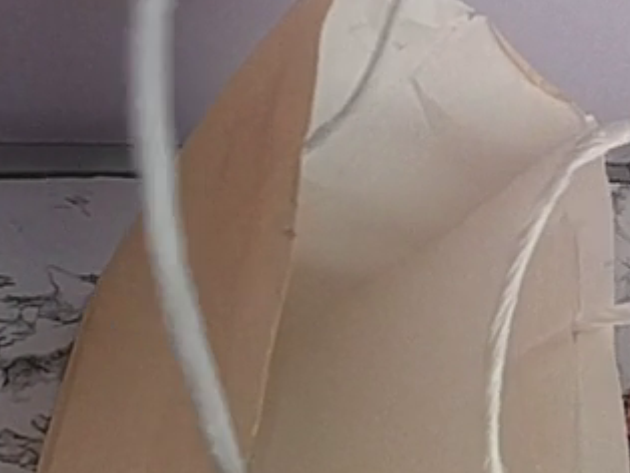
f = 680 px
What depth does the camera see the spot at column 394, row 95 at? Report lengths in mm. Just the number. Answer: 216
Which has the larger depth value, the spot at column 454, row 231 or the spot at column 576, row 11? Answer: spot at column 576, row 11
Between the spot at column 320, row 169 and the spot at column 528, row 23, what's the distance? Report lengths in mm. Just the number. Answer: 264
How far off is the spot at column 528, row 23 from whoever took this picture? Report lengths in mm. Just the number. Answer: 430
